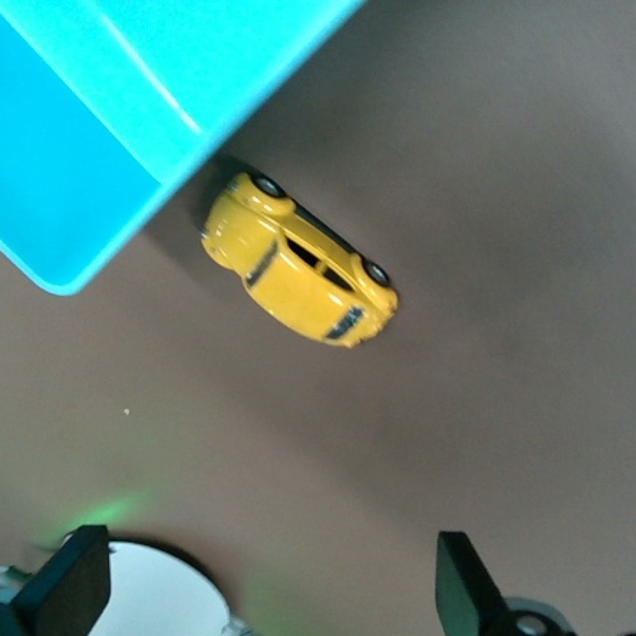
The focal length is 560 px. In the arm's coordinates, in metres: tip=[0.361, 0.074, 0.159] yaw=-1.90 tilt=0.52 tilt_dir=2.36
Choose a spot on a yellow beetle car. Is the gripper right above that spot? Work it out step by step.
Yellow beetle car: at (296, 266)
Where the gripper would land: (352, 331)
Offset right in the image ≈ -0.027 m
Offset up in the image ≈ 0.035 m
Image right, in the arm's axes = (cos(yaw), sin(yaw)) = (cos(-1.90), sin(-1.90)) = (-0.323, -0.946)
Image up, in the arm's axes = (-sin(yaw), cos(yaw)) = (0.946, -0.323)
Move = offset right × image right + offset up × image up = -0.027 × (-0.323, -0.946) + 0.035 × (0.946, -0.323) = (0.042, 0.014) m
New position = tip + move = (0.361, 0.074) + (0.042, 0.014) = (0.403, 0.088) m
Distance to move = √(0.042² + 0.014²) = 0.044 m
Lined up (within 0.02 m)? 0.044 ≥ 0.02, so no
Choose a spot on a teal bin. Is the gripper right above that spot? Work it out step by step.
Teal bin: at (56, 115)
Where the gripper would land: (352, 331)
Offset right in the image ≈ -0.139 m
Offset up in the image ≈ 0.100 m
Image right, in the arm's axes = (cos(yaw), sin(yaw)) = (cos(-1.90), sin(-1.90)) = (-0.323, -0.946)
Image up, in the arm's axes = (-sin(yaw), cos(yaw)) = (0.946, -0.323)
Move = offset right × image right + offset up × image up = -0.139 × (-0.323, -0.946) + 0.100 × (0.946, -0.323) = (0.139, 0.099) m
New position = tip + move = (0.361, 0.074) + (0.139, 0.099) = (0.500, 0.173) m
Distance to move = √(0.139² + 0.099²) = 0.171 m
Lined up (within 0.02 m)? 0.171 ≥ 0.02, so no
